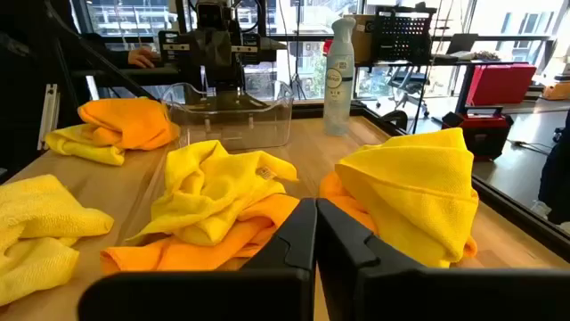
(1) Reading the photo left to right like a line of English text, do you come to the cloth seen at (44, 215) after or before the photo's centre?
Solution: Before.
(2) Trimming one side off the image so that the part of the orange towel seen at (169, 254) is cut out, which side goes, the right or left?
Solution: Left.
